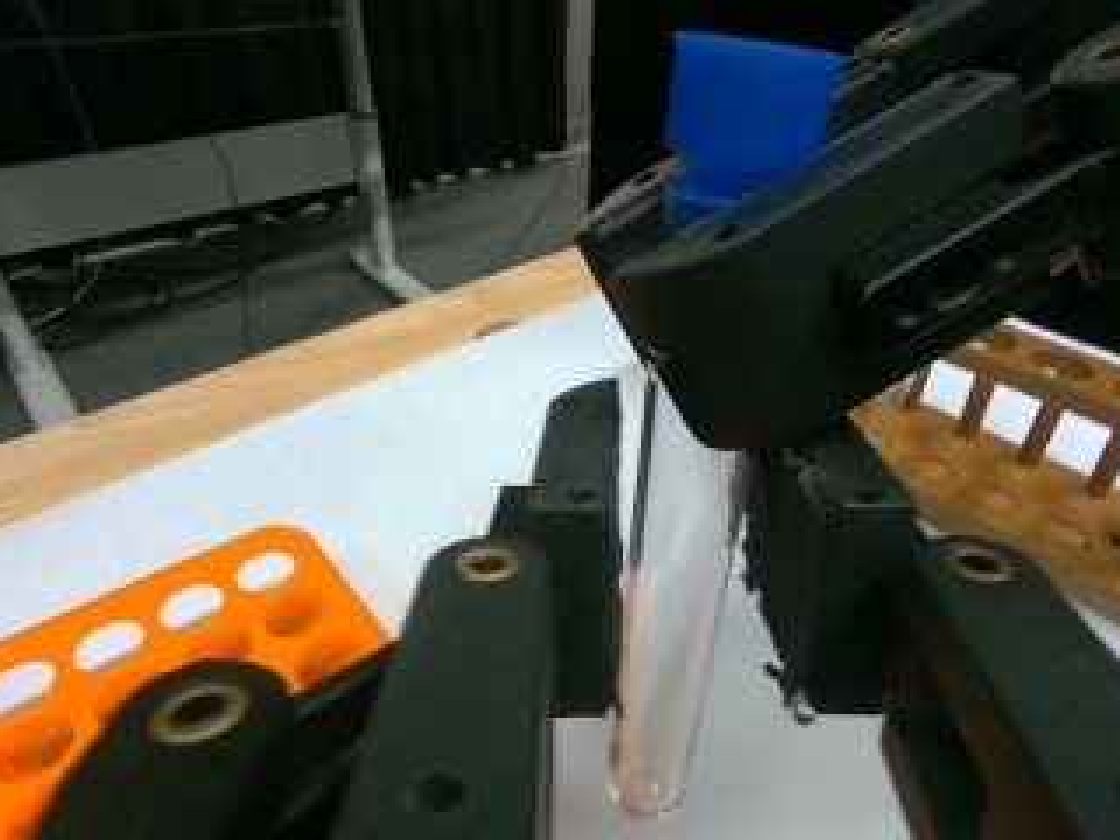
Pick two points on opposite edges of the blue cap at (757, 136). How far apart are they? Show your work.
Actual size ≈ 1.6 cm
Endpoints: (666, 126), (819, 144)
Size in the image = √((819 - 666)² + (144 - 126)²) = 154 px
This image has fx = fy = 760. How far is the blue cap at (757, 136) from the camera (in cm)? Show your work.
Depth = focal length × actual size / size in the image = 760 × 1.6 / 154 = 7.9 cm
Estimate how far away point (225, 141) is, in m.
1.509
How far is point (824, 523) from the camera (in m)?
0.071
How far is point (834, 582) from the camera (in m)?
0.071
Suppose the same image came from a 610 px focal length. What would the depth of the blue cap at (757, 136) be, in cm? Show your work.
Depth = focal length × actual size / size in the image = 610 × 1.6 / 154 = 6.3 cm
